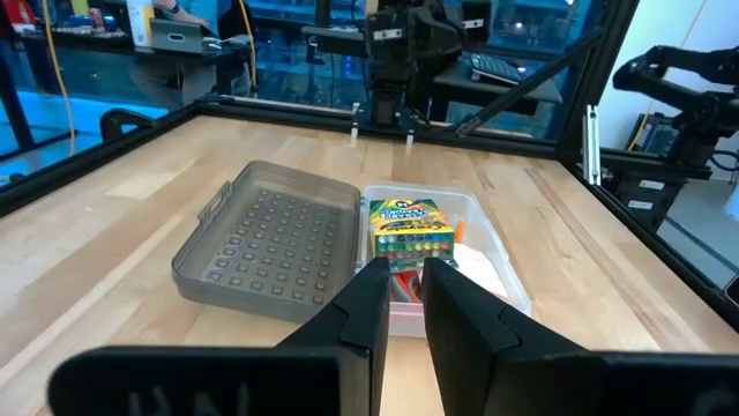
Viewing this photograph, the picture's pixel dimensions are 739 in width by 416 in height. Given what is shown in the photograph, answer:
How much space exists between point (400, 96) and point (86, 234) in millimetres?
532

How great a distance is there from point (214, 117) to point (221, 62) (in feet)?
5.054

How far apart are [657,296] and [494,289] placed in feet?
0.645

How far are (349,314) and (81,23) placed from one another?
2.882m

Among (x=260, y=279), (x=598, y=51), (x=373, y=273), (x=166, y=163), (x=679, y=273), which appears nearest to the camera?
(x=373, y=273)

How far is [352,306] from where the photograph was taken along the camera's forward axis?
0.239ft

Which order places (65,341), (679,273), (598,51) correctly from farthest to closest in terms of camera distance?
(598,51), (679,273), (65,341)

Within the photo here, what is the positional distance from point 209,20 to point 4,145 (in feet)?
5.832

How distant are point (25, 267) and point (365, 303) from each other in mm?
378

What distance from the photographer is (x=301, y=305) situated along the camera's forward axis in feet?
0.910

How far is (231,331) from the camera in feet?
0.915

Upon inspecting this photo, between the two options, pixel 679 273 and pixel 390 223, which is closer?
pixel 390 223

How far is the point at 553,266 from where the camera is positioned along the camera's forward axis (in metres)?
0.406

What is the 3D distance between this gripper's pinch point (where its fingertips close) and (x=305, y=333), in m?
0.051

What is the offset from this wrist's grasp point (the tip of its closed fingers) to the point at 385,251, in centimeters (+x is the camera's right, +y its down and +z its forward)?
(0.1, 1.6, 22.4)

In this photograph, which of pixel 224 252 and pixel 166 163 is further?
pixel 166 163

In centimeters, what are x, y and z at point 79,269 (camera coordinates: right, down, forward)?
(-25.3, 5.0, 31.9)

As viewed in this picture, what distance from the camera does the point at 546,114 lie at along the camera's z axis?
100.6 centimetres

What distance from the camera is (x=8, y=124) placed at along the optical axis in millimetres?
2758

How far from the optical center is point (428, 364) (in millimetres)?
271

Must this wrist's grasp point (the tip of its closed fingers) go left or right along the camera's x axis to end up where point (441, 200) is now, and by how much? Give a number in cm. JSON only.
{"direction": "right", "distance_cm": 7.3}

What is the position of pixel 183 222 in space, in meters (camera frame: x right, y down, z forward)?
(-0.205, 0.012, 0.401)

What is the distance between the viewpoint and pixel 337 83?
3079 mm

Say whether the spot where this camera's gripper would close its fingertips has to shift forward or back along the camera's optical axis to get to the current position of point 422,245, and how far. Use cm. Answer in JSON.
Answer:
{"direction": "forward", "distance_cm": 22.4}

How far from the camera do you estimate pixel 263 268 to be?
34.1 centimetres

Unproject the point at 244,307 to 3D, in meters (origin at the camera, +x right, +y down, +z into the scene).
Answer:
(-0.093, 0.070, 0.271)
